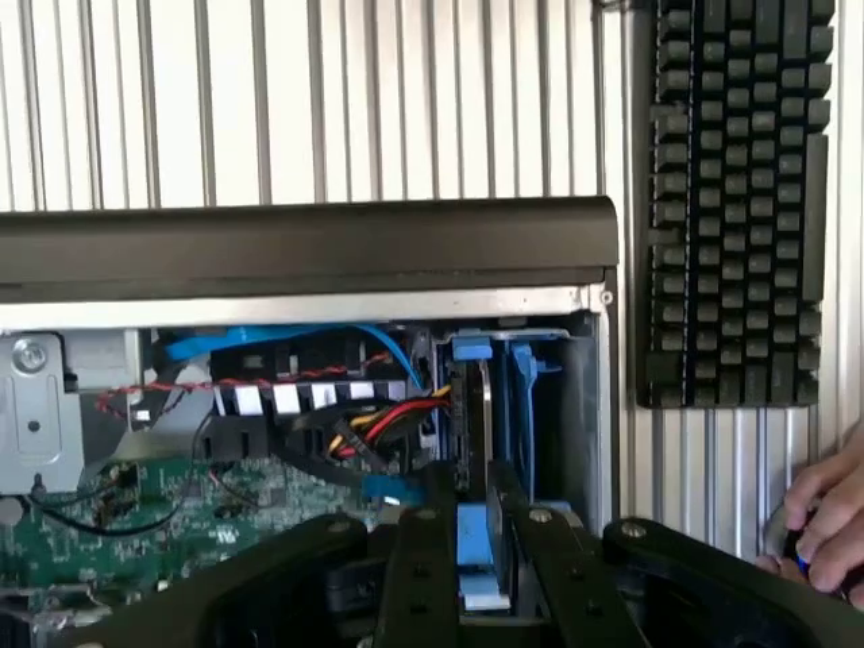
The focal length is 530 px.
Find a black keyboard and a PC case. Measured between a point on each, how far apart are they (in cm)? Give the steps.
Black keyboard: at (736, 203), depth ~ 35.9 cm
PC case: at (312, 249), depth ~ 21.2 cm
Offset in the image plane ~ 26.1 cm
Depth offset = 35.9 - 21.2 = 14.7 cm
Distance = sqrt(offset in the image plane**2 + depth offset**2) = sqrt(26.1**2 + 14.7**2) = 30.0 cm
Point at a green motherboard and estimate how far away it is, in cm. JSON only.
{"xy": [137, 519], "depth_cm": 37.0}
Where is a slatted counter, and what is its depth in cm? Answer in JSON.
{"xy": [312, 95], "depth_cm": 38.0}
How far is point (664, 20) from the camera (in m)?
0.36
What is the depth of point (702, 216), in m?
0.36
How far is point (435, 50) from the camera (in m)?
0.38
